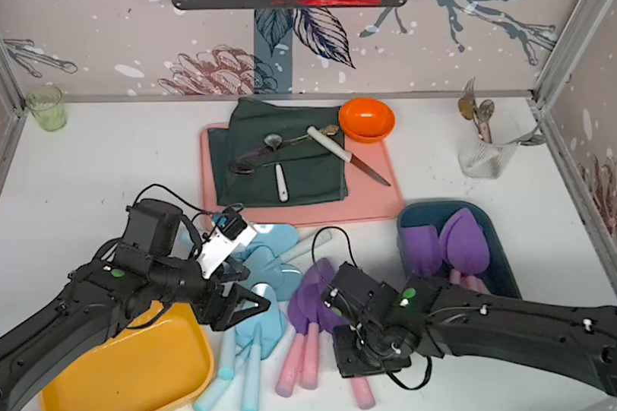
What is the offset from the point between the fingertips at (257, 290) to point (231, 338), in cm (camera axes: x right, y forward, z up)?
-4.0, 5.1, -8.8
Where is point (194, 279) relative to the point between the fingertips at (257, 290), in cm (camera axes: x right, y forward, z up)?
-8.3, -7.7, 3.5
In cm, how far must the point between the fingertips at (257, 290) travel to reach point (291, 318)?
13.3
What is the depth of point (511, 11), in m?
1.15
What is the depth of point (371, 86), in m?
1.25
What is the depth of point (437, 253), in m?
0.97
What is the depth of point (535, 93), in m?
1.26
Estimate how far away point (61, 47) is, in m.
1.19
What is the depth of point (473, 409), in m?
0.83
